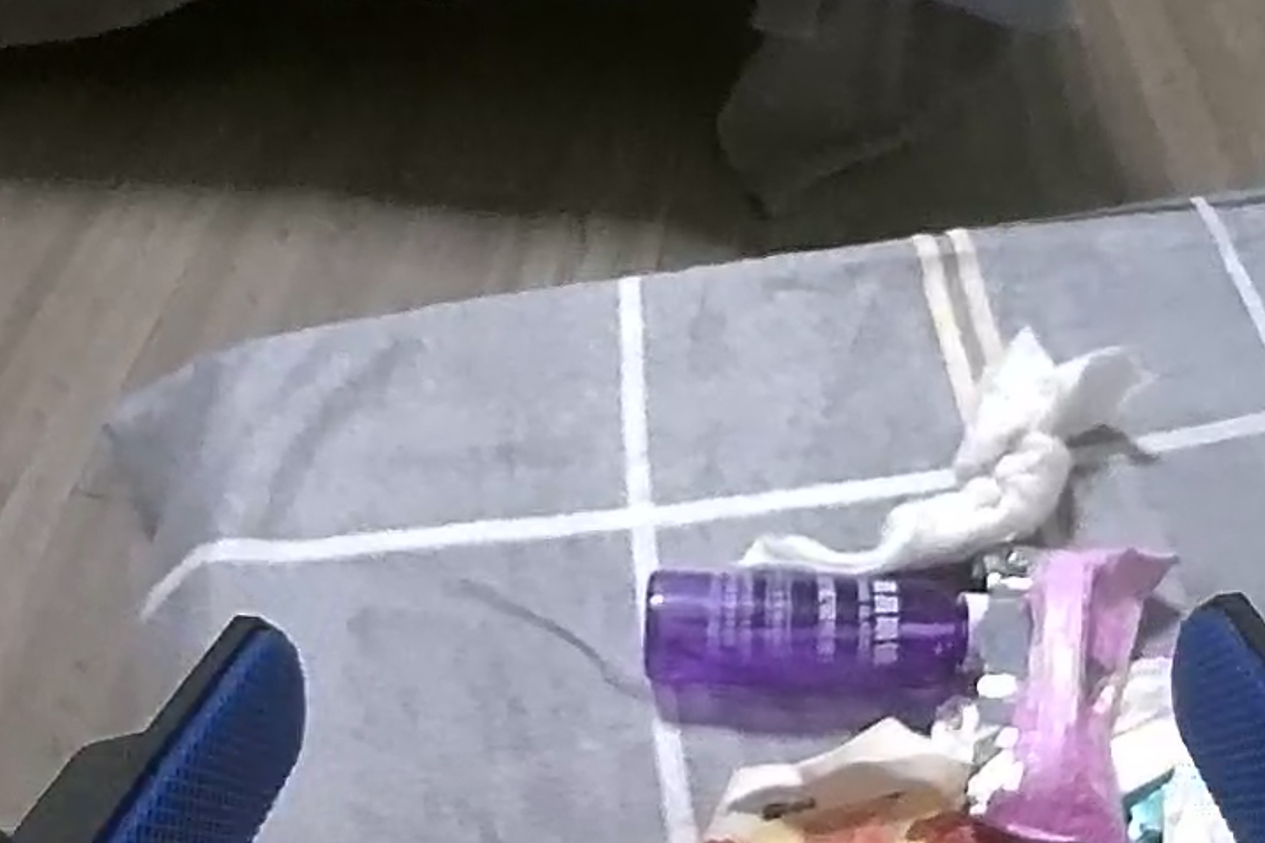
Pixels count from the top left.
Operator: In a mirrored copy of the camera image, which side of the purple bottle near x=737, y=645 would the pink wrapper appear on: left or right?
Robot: Left.
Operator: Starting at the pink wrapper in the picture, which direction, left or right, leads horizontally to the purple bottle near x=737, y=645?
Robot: Left.
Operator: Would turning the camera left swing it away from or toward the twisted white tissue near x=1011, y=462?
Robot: Away from.
